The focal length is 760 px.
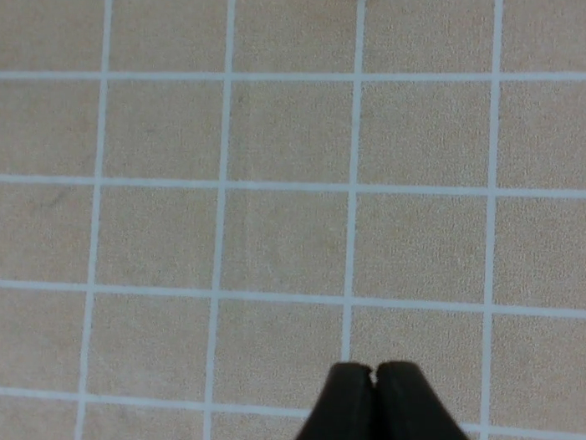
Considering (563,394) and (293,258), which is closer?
(563,394)

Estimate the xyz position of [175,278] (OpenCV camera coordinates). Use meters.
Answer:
(-0.042, 0.021, 0.278)

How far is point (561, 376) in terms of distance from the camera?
244 millimetres

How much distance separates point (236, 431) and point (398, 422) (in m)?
0.187

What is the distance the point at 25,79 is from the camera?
0.297 m

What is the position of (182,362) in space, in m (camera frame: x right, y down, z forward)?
(-0.039, 0.051, 0.276)

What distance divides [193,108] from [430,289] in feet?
0.354

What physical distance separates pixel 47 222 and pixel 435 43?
15.7cm

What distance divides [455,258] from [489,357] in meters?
0.035

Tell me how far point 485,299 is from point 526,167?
0.046 meters

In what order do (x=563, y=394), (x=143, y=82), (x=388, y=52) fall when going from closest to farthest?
(x=563, y=394) → (x=388, y=52) → (x=143, y=82)

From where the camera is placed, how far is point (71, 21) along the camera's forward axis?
11.58 inches

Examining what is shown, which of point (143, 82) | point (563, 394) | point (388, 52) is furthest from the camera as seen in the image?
point (143, 82)

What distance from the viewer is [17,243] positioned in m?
0.294

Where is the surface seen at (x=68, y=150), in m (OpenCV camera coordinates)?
(-0.084, -0.026, 0.291)

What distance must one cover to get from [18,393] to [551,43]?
0.750 feet

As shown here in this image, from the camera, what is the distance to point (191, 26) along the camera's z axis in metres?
0.283

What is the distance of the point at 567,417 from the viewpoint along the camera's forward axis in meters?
0.243

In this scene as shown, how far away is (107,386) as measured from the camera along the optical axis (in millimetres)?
282

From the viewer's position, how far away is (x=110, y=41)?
0.290m

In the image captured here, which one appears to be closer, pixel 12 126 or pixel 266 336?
pixel 266 336

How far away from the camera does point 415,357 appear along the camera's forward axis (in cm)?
25.6

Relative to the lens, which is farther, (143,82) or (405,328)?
(143,82)
